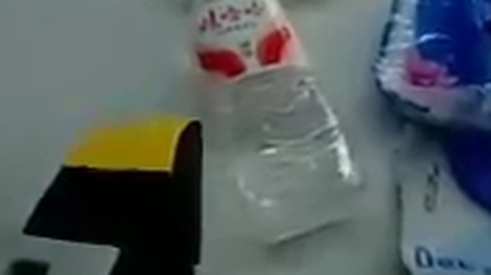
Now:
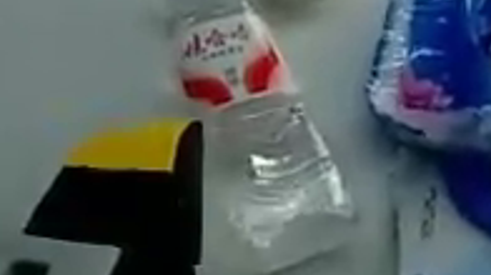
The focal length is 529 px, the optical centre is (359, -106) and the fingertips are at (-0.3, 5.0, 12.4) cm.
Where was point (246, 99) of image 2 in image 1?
[259, 71]
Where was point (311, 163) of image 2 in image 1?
[321, 132]
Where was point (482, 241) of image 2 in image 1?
[484, 218]
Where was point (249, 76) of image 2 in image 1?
[262, 49]
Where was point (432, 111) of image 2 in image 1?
[437, 88]
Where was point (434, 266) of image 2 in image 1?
[436, 237]
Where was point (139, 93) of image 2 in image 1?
[152, 73]
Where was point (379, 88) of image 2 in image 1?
[386, 67]
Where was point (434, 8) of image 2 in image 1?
out of view
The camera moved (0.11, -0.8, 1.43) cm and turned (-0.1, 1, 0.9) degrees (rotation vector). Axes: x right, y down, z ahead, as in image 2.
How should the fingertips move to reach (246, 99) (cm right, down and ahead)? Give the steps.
Same point in image 1: (259, 71)
Lens distortion: too large to triangulate
Depth ≈ 20.9 cm
Right of the camera ≈ -4.8 cm
Down from the camera ≈ 8.7 cm
Offset = (right, down, depth) − fingertips = (-4.8, 8.7, 20.9) − (-0.3, 5.0, 12.4) = (-4.5, 3.7, 8.5) cm
Between the fingers? no
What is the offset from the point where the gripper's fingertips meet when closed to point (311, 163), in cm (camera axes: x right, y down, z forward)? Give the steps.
Same point in image 1: (321, 132)
Lens distortion: too large to triangulate
Depth ≈ 22.7 cm
Right of the camera ≈ -2.2 cm
Down from the camera ≈ 12.8 cm
Offset = (right, down, depth) − fingertips = (-2.2, 12.8, 22.7) − (-0.3, 5.0, 12.4) = (-1.9, 7.8, 10.3) cm
Between the fingers? no
